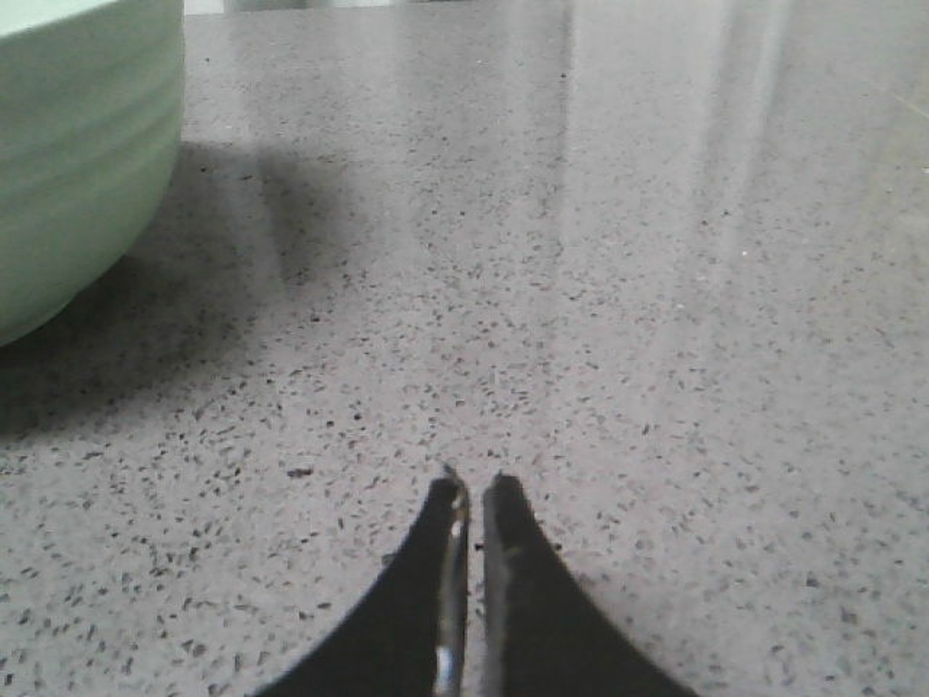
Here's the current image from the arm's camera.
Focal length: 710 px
1. Left/right offset of the green bowl at pixel (92, 68) with respect to the end effector in cm? Leave out the unit. Count right as positive.
-8.7
2. Need the vertical delta between the gripper's pointing axis and the green bowl at pixel (92, 68) in tool coordinates. Use cm. Leave out the unit. Count up as positive.
7.0
3. Is the gripper going to be short of the green bowl at pixel (92, 68) even after moving 3 cm in the direction it points?
yep
